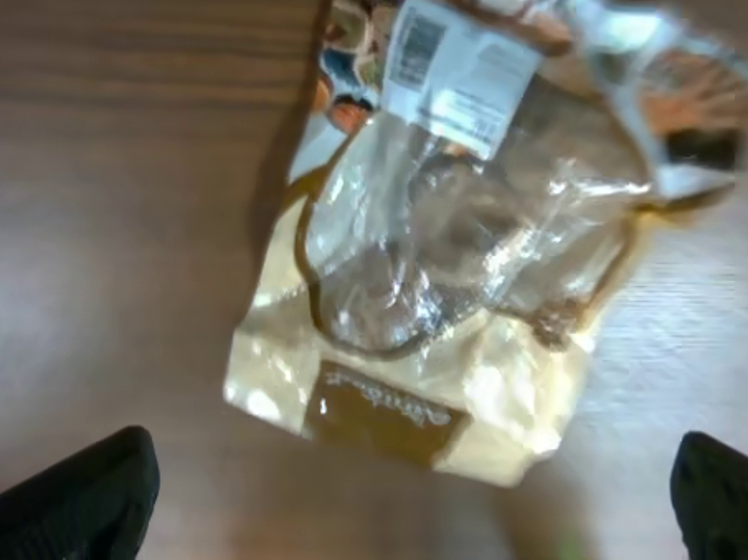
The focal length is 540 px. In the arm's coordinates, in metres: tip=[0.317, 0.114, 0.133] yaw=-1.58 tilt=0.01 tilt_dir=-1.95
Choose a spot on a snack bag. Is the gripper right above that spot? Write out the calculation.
Snack bag: pixel (540, 113)
Spot straight below the gripper: (413, 225)
Gap right in the picture ≈ 0.042 m
Gap up in the picture ≈ 0.042 m
Picture right, in the arm's axes = (cos(yaw), sin(yaw)) = (cos(-1.58), sin(-1.58)) = (-0.009, -1.000)
Picture up, in the arm's axes = (-sin(yaw), cos(yaw)) = (1.000, -0.009)
Move = gap right · picture right + gap up · picture up = 0.042 · (-0.009, -1.000) + 0.042 · (1.000, -0.009) = (0.042, -0.042) m
Target = tip + move = (0.317, 0.114) + (0.042, -0.042) = (0.359, 0.072) m
Distance to move = √(0.042² + (-0.042)²) = 0.059 m
Lined up (within 0.02 m)? 0.059 ≥ 0.02, so no
